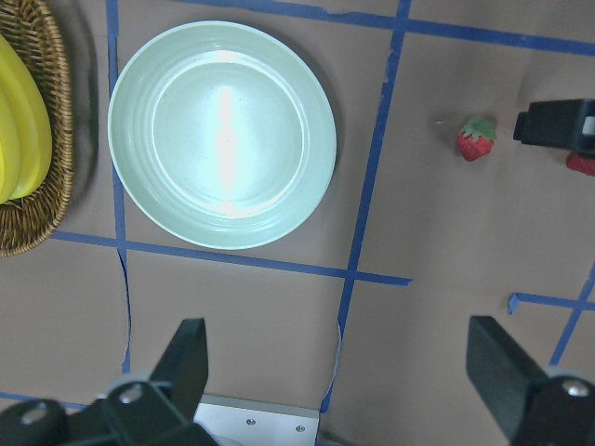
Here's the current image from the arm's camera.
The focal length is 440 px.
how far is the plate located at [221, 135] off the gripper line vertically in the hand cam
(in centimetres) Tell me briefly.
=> Move 6.7 cm up.
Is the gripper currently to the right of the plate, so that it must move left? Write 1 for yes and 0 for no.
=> 1
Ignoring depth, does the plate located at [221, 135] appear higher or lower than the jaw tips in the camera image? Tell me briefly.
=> The plate located at [221, 135] is higher in the camera image.
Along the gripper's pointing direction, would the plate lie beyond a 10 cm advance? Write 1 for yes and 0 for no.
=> 1
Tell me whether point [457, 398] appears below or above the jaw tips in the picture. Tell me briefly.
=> Point [457, 398] appears below the jaw tips in the picture.
